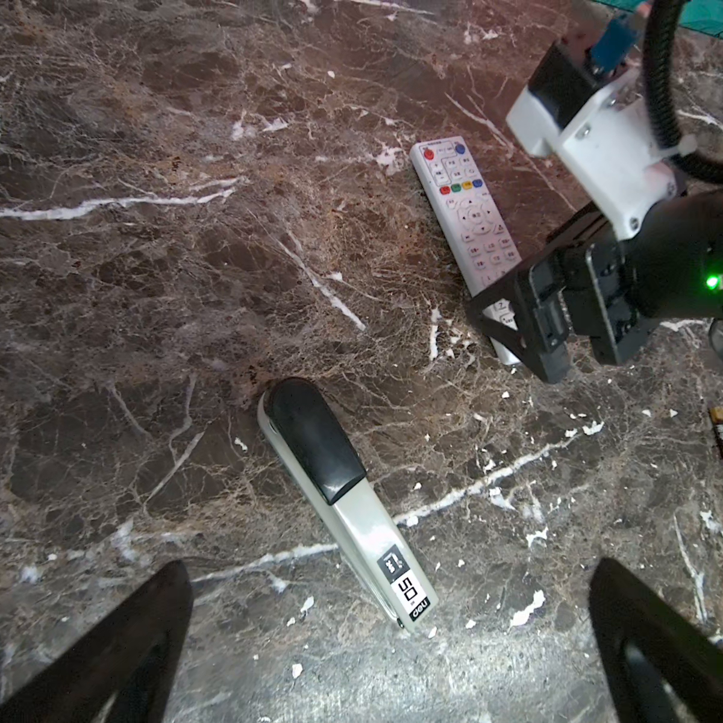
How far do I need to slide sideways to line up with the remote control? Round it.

3 in to the right

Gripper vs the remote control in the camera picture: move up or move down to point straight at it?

Up

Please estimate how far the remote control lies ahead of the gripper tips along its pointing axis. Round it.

10 in

